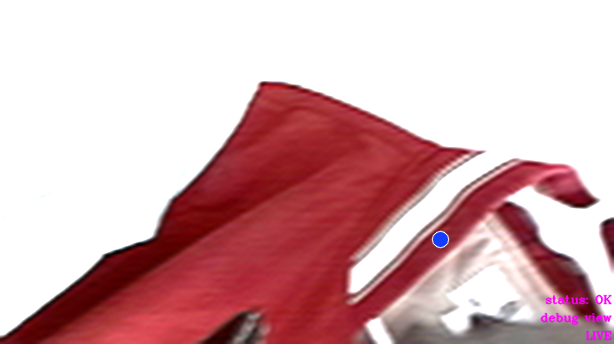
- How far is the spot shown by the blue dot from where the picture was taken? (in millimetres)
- About 188 millimeters.
